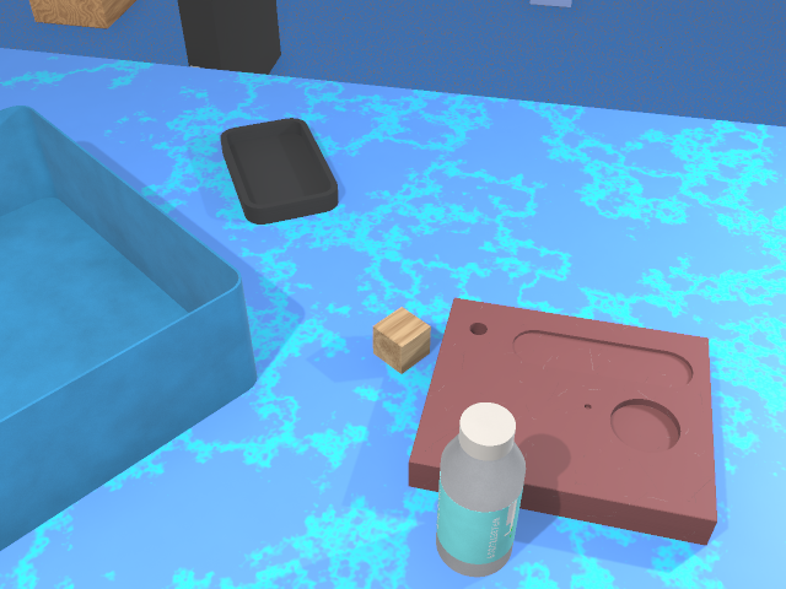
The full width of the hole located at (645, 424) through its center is 4.6 cm.
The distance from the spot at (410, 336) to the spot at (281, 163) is 29.8 cm.
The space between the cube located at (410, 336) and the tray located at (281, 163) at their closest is 17.5 cm.
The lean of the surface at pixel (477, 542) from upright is 0 degrees.
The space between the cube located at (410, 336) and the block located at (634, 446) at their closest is 1.0 cm.
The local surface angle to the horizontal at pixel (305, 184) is 0 degrees.
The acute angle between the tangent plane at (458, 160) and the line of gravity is 90 degrees.
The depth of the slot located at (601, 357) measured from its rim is 0.3 cm.
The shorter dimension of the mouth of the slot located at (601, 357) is 3.6 cm.
